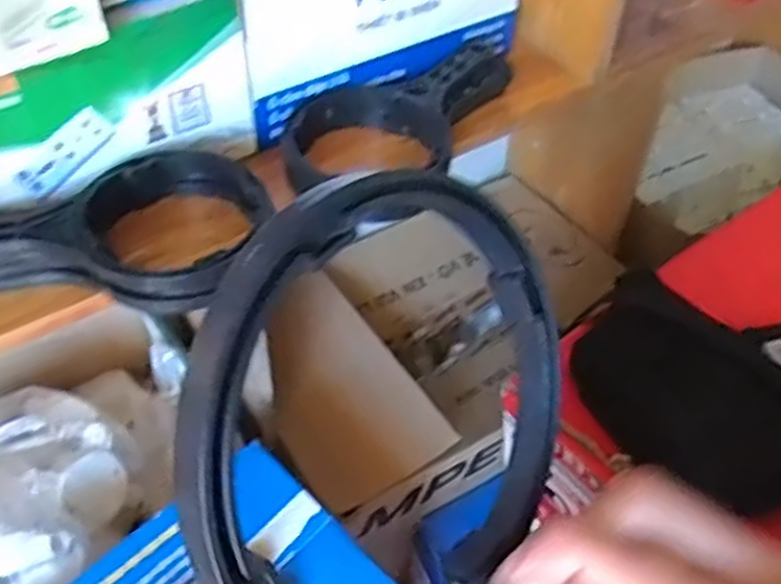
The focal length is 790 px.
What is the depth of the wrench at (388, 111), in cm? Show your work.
Edge pixels: (282, 157), (511, 79)
Real size across the view ~ 20.3 cm
Size in the image = sqrt((511 - 282)**2 + (157 - 79)**2) = 242 px
Distance = focal length * real size / size in the image = 790 * 20.3 / 242 = 66.3 cm
